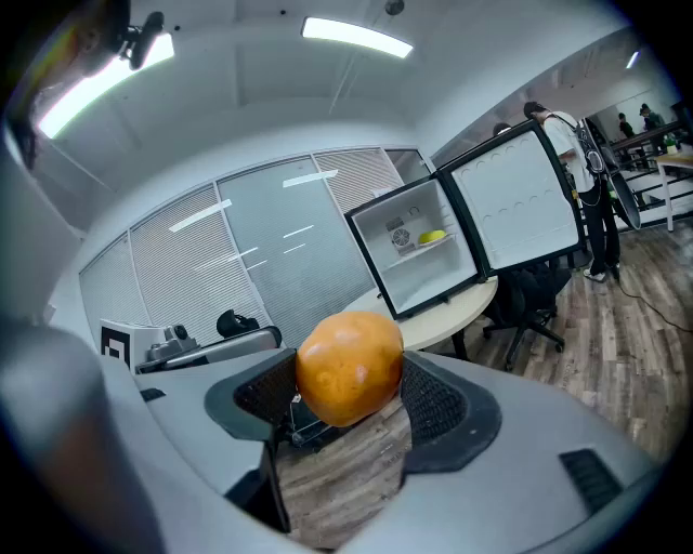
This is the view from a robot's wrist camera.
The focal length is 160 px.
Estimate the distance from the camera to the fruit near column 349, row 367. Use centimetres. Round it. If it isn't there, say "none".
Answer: 8 centimeters
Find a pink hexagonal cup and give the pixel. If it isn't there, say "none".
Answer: none
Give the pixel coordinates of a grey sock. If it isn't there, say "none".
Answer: none
